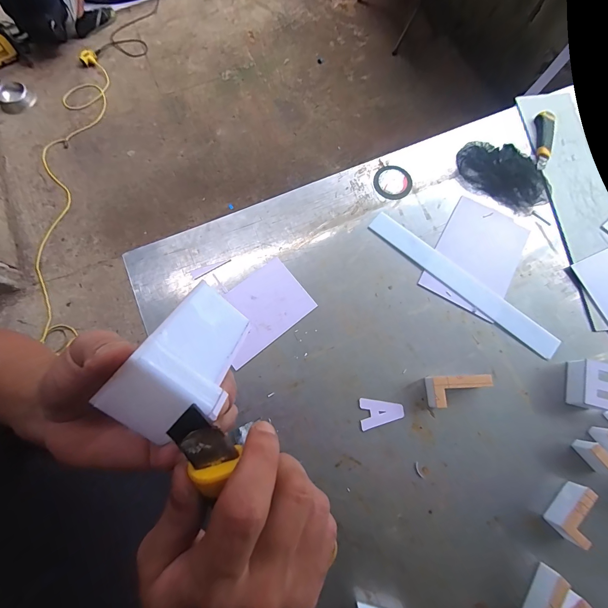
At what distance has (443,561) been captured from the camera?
53.7 centimetres

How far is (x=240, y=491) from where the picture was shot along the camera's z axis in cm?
13.3

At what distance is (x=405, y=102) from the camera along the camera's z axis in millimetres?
1780

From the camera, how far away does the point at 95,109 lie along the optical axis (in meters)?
1.83

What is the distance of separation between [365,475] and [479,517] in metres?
0.21

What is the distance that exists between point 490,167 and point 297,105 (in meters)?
1.43

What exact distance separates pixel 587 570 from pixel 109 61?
2969 millimetres

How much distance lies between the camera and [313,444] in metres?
0.57

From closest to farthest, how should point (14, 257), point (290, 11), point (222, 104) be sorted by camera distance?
point (14, 257)
point (222, 104)
point (290, 11)

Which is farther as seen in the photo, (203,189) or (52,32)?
(52,32)

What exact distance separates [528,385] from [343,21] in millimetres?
2459

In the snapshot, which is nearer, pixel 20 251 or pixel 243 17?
pixel 20 251

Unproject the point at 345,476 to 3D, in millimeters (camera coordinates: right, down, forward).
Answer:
(76, 315, 564)

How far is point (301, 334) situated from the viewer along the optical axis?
63.2cm

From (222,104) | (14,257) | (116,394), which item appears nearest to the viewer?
(116,394)

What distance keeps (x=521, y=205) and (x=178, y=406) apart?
860 millimetres

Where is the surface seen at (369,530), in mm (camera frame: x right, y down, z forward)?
(115, 401, 548)

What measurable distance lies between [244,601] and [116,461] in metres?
0.12

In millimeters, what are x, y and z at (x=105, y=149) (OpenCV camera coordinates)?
(-1129, -875, 1757)

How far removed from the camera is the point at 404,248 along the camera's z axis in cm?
69.0

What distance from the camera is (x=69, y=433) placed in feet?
0.61

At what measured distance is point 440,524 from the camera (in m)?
0.55

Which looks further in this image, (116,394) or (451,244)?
(451,244)
